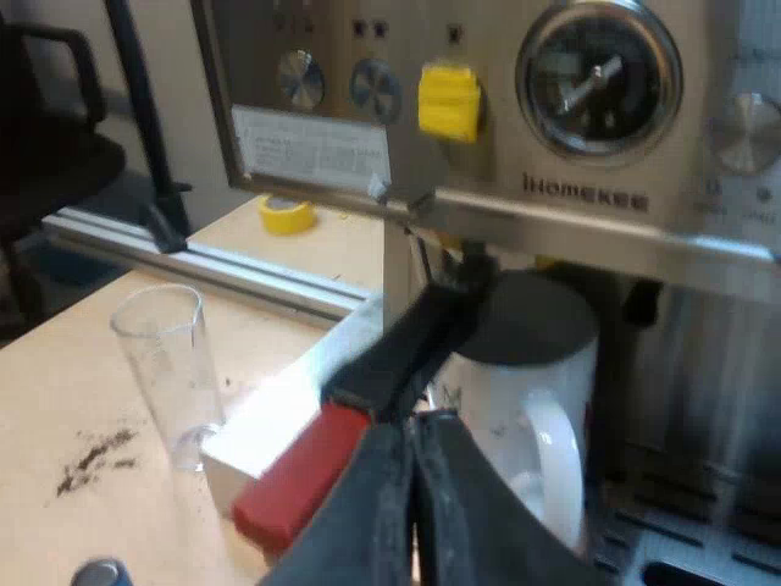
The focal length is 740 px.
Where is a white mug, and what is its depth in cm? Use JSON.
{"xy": [519, 381], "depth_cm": 32.4}
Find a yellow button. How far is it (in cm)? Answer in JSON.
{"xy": [448, 90], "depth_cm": 23.4}
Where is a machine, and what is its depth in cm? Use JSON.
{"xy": [598, 134], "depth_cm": 22.1}
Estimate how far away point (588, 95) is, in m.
0.215
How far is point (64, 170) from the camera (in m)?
1.456
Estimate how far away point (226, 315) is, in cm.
65.3
